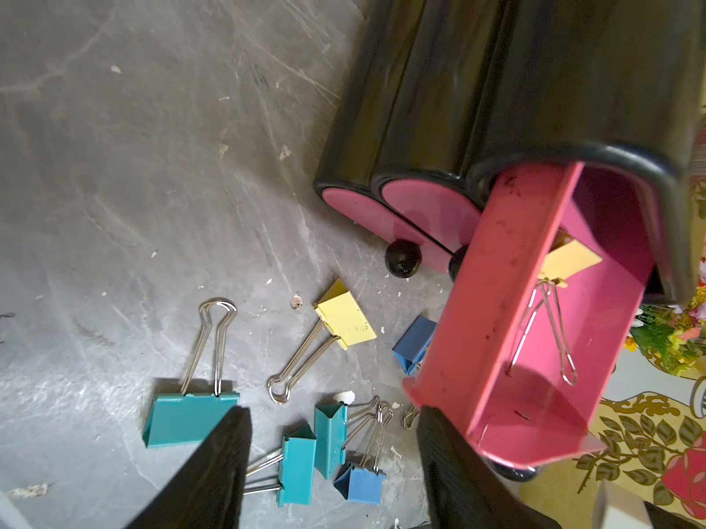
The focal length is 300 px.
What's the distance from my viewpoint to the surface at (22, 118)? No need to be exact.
around 12 centimetres

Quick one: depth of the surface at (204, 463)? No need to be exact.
around 7 centimetres

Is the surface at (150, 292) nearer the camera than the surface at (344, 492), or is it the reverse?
the surface at (150, 292)

